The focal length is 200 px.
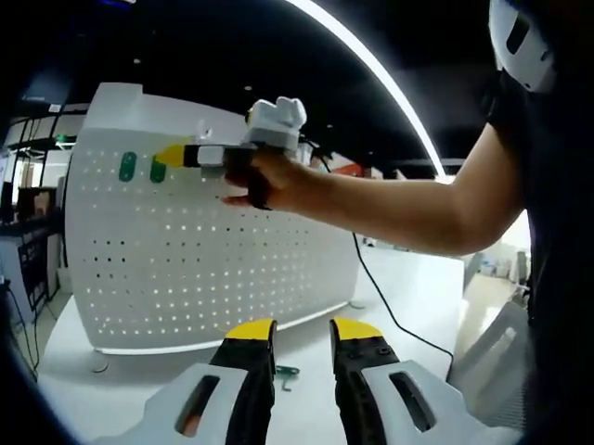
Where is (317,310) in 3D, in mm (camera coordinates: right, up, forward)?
(47, -222, 499)

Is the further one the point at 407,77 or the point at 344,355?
the point at 407,77

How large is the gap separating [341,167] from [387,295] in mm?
3949

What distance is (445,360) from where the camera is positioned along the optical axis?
25.8cm

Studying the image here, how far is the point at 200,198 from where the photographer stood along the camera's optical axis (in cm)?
27.8

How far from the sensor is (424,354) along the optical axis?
29.5 centimetres

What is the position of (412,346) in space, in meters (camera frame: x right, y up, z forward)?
(0.254, -0.269, 0.334)

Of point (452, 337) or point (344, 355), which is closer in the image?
point (344, 355)

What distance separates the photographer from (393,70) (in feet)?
5.455

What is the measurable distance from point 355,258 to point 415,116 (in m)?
2.658

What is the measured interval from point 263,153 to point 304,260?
0.282 meters

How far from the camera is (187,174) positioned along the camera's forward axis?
0.847ft

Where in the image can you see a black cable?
[387, 306]

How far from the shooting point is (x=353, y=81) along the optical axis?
1.972m

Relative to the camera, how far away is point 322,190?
222mm

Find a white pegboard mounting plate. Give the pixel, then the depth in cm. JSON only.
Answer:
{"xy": [213, 250], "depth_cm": 30.3}

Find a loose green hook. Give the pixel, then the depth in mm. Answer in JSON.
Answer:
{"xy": [285, 373], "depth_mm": 264}

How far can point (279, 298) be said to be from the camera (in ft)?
1.336

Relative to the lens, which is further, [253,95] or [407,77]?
[253,95]

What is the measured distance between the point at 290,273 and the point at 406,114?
109.93 inches

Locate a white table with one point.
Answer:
(83, 371)
